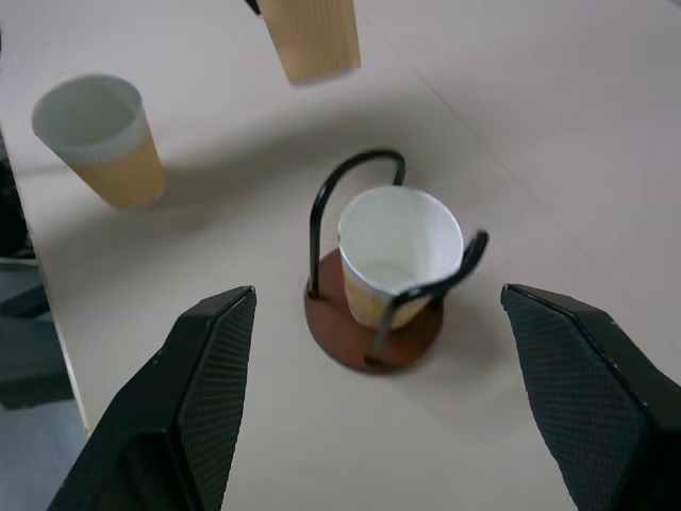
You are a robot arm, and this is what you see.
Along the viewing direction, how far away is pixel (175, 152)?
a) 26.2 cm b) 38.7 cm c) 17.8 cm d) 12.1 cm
b
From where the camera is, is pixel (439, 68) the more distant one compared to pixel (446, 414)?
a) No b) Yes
b
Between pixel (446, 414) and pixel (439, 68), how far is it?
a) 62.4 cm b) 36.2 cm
b
